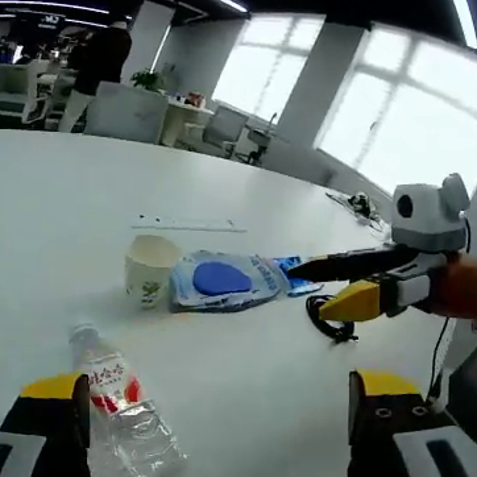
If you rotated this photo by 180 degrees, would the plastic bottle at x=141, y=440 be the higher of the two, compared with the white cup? yes
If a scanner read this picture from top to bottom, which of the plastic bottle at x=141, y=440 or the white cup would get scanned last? the plastic bottle
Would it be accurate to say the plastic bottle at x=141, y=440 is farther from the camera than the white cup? no
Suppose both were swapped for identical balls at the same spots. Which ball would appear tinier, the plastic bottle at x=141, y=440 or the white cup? the white cup
